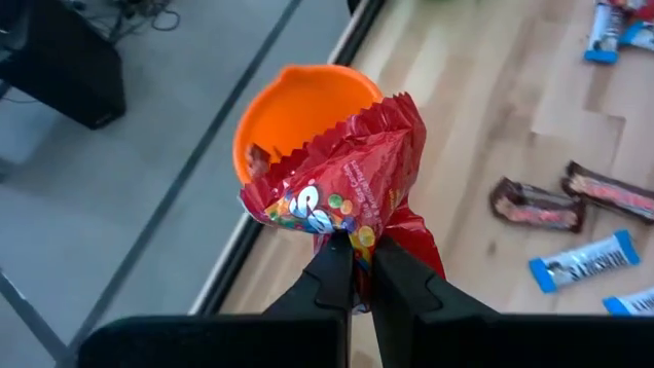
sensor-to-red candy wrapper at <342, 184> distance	0.10 meters.
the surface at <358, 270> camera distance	0.09 meters.
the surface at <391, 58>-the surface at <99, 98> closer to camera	The surface at <391, 58>.
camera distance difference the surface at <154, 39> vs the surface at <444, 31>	1.79 meters.
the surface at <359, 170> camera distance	0.10 meters.
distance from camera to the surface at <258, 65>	1.86 meters.
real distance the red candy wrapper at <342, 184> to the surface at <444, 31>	0.49 meters.
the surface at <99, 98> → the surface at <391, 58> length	2.01 meters.
